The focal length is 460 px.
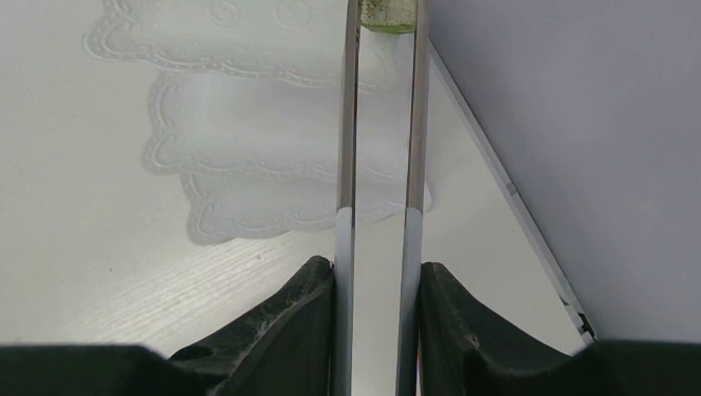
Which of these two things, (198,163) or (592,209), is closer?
(198,163)

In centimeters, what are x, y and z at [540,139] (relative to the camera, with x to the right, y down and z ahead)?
(20.4, -6.3, 47.4)

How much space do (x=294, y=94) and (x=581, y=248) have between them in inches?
14.11

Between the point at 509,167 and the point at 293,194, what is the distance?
0.258 metres

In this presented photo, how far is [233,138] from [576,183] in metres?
0.340

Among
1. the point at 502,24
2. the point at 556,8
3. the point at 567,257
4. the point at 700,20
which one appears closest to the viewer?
the point at 700,20

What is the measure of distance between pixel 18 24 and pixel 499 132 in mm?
527

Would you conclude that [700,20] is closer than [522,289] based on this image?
Yes

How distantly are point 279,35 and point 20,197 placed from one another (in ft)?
1.251

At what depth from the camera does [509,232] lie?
0.487 metres

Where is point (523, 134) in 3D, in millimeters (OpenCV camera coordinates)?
(194, -71, 497)

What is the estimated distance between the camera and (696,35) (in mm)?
277

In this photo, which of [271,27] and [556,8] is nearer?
[271,27]

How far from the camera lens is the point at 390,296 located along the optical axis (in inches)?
18.71

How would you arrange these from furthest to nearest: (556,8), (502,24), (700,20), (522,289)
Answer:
(522,289)
(502,24)
(556,8)
(700,20)

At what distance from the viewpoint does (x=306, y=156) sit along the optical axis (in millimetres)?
346

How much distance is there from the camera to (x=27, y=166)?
1.556 feet

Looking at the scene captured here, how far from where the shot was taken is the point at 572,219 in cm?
48.6

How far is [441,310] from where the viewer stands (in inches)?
3.76

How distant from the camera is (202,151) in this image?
1.129 ft

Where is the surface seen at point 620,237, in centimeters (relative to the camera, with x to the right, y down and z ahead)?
(26.8, 3.9, 43.0)

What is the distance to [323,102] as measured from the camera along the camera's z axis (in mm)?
358

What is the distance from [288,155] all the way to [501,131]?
292mm
